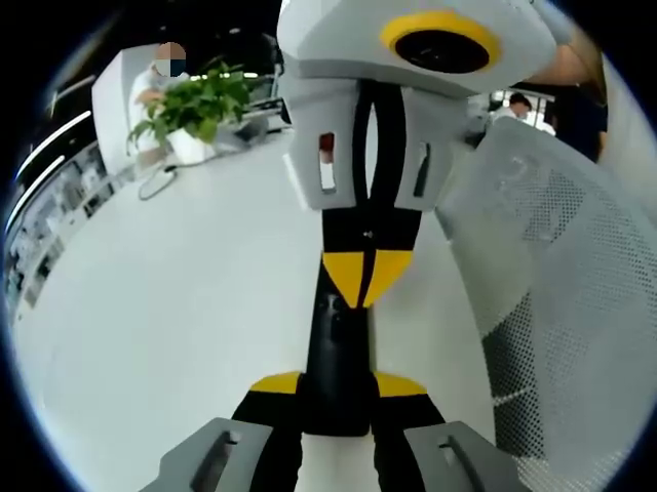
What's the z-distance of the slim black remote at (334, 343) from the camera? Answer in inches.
Estimated at 5.2 inches.
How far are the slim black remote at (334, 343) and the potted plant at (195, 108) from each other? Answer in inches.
I'd say 24.0 inches.
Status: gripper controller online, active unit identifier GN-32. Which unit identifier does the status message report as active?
GN-32
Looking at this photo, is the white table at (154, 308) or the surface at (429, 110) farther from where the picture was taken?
I'd go with the white table at (154, 308).
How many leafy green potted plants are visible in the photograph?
One plant
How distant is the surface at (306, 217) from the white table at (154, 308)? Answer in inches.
7.9 inches or so.
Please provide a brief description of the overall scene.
A gripper with yellow-tipped fingers is positioned at a slim black object above a white tabletop. A leafy green plant in a white pot stands toward the far side, and a pale perforated object is visible on the right. People and indoor furnishings appear in the background.
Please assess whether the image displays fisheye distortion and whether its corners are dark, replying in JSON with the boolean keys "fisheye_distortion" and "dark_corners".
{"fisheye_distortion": true, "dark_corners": true}
